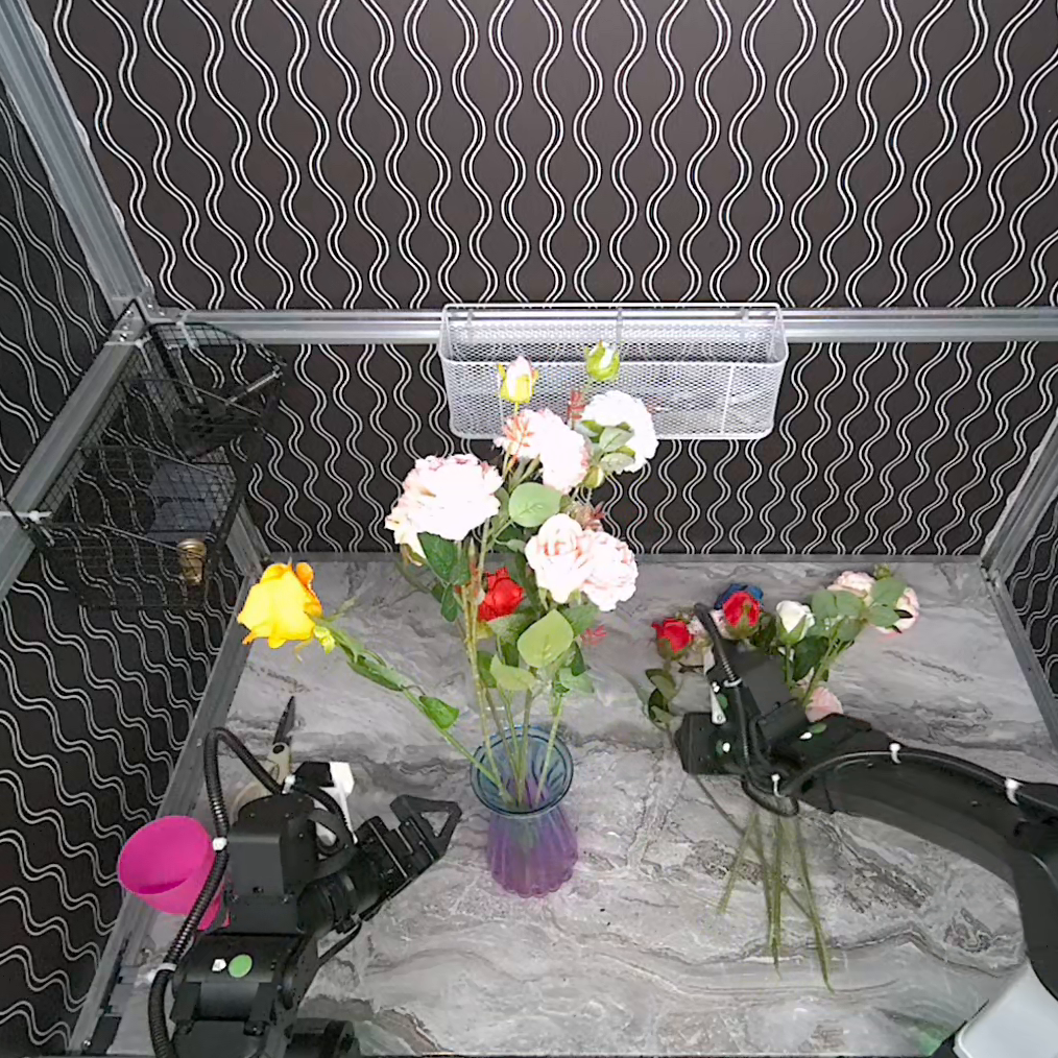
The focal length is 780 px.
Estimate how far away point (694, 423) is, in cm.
92.0
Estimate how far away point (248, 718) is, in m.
1.044
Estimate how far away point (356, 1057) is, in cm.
68.5
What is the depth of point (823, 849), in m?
0.925
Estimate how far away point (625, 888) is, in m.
0.897
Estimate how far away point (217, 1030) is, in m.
0.512
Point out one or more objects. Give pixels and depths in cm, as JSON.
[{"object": "pink rose spray", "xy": [880, 597], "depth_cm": 106.6}, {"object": "brass padlock", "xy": [193, 549], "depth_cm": 83.4}]
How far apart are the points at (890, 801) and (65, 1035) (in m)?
0.876
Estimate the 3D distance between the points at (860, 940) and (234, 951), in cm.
64.6
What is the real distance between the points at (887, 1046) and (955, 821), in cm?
39.8
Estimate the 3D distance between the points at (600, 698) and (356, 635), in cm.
37.6
